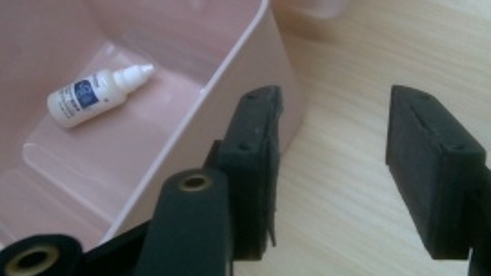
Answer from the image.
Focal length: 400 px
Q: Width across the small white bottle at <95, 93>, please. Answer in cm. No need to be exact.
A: 3 centimeters
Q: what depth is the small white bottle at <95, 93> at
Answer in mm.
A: 302 millimeters
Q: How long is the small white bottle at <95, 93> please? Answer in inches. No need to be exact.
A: 3 inches
